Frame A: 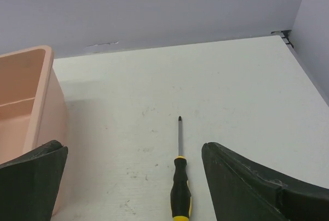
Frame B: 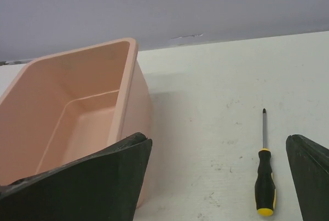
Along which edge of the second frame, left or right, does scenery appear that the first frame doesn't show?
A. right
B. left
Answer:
B
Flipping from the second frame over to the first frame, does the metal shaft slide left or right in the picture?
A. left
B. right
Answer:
A
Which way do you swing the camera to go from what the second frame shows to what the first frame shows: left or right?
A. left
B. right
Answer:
B
